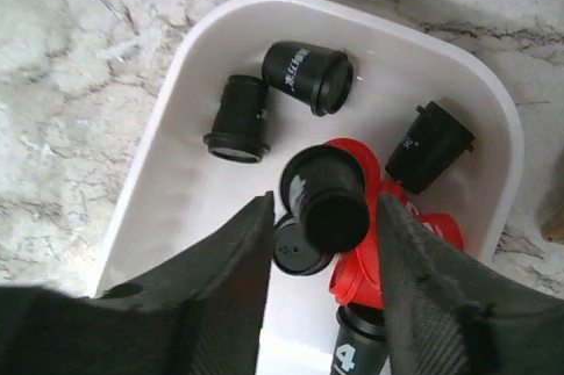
(1) Does the black coffee capsule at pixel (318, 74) measure under 42 mm across? Format: JSON
Solution: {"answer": true}
(2) With respect to the black pod at pixel (361, 350), what is the relative position of the black coffee capsule at pixel (318, 74) along the camera's left/right, up/down and forward/back axes? Give it in millimeters. Positive means right and up and forward. Format: JSON
Solution: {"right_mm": -22, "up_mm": 139, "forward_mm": 5}
